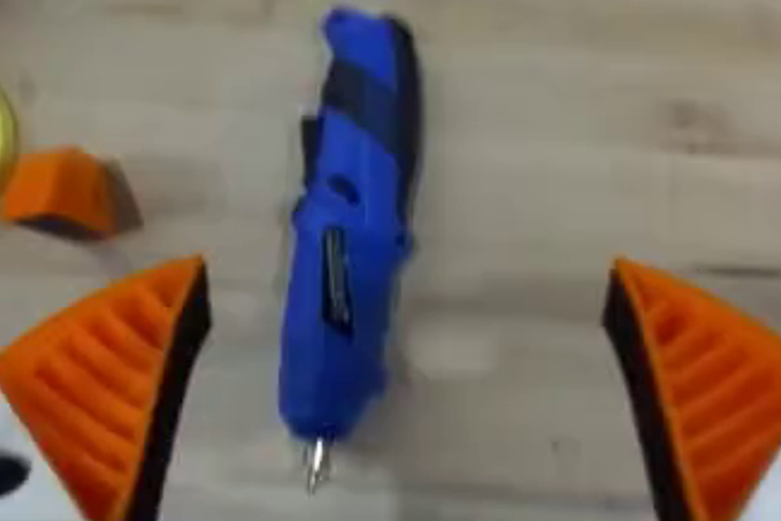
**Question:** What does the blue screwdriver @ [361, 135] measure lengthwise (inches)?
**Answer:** 7.7 in

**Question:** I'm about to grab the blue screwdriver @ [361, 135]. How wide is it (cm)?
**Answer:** 4.9 cm

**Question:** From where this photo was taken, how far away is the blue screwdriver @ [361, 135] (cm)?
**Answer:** 40.1 cm

